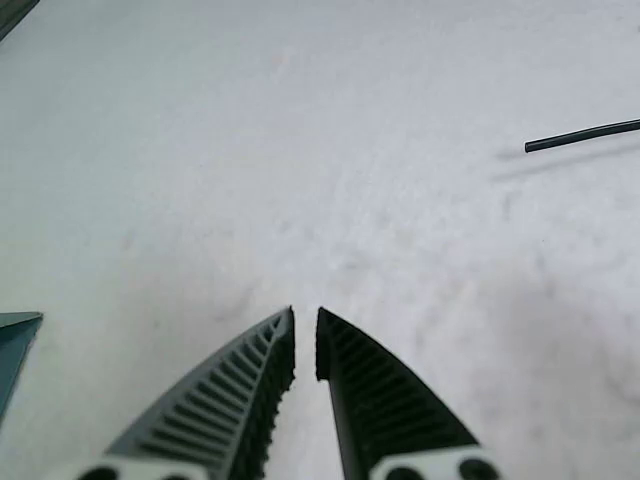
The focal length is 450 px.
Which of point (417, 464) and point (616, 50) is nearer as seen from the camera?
point (417, 464)

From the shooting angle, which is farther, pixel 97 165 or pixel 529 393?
pixel 97 165

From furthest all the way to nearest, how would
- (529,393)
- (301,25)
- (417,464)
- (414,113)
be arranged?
(301,25) > (414,113) > (529,393) > (417,464)

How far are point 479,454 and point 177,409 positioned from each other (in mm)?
56

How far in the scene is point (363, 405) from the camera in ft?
0.305

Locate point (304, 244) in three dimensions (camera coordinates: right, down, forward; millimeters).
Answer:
(-3, 5, 215)

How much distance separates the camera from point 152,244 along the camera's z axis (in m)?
0.224

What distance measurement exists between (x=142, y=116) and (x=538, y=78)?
0.224 metres

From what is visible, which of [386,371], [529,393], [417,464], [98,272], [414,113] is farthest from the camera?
[414,113]

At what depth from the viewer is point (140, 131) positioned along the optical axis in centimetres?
26.3

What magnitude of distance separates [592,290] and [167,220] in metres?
0.196

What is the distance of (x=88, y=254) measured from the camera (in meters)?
0.226

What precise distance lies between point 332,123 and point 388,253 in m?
0.085

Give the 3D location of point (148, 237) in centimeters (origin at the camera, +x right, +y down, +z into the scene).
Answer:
(-8.1, 0.2, 22.7)

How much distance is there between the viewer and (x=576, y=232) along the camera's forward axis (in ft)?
0.663

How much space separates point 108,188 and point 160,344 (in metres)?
0.097

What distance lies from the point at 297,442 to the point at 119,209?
147 millimetres

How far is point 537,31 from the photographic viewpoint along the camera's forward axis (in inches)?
10.41

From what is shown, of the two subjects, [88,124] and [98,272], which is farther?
[88,124]

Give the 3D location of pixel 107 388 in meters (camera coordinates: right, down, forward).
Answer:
(-0.085, 0.065, 0.191)

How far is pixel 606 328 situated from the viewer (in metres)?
0.181

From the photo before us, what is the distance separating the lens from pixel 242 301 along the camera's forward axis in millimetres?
204

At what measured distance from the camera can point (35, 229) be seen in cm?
23.7
